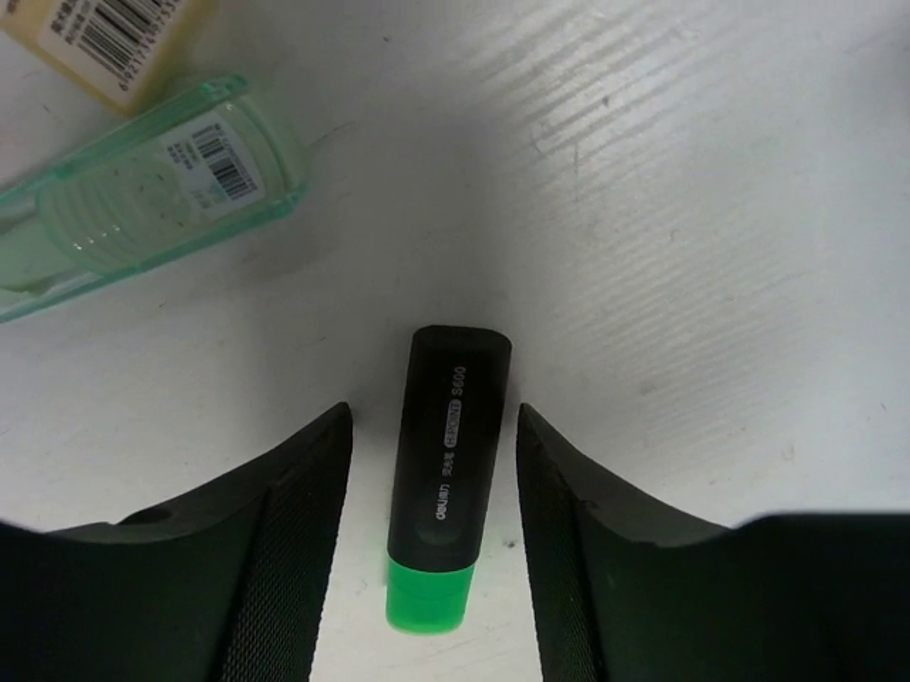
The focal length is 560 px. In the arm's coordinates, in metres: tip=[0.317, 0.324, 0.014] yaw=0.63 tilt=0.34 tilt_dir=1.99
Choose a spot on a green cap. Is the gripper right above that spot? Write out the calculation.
Green cap: at (424, 603)
Going straight down, the gripper lands at: (431, 411)
Error right in the picture ≈ -0.003 m
Error up in the picture ≈ -0.061 m
Picture right, in the arm's axes = (cos(yaw), sin(yaw)) = (cos(0.63), sin(0.63)) = (0.808, 0.589)
Picture up, in the arm's axes = (-sin(yaw), cos(yaw)) = (-0.589, 0.808)
Move = error right × picture right + error up × picture up = -0.003 × (0.808, 0.589) + (-0.061) × (-0.589, 0.808) = (0.034, -0.051) m
Target = tip + move = (0.317, 0.324) + (0.034, -0.051) = (0.351, 0.273) m
Distance to move = √(0.034² + (-0.051)²) = 0.061 m
Lined up (within 0.02 m)? 0.061 ≥ 0.02, so no
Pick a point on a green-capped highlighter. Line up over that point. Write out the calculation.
Green-capped highlighter: at (459, 363)
Going straight down, the gripper lands at: (431, 411)
Error right in the picture ≈ 0.008 m
Error up in the picture ≈ 0.021 m
Picture right, in the arm's axes = (cos(yaw), sin(yaw)) = (cos(0.63), sin(0.63)) = (0.808, 0.589)
Picture up, in the arm's axes = (-sin(yaw), cos(yaw)) = (-0.589, 0.808)
Move = error right × picture right + error up × picture up = 0.008 × (0.808, 0.589) + 0.021 × (-0.589, 0.808) = (-0.006, 0.022) m
Target = tip + move = (0.317, 0.324) + (-0.006, 0.022) = (0.311, 0.346) m
Distance to move = √((-0.006)² + 0.022²) = 0.023 m
Lined up to begin with (within 0.02 m)? 0.023 ≥ 0.02, so no
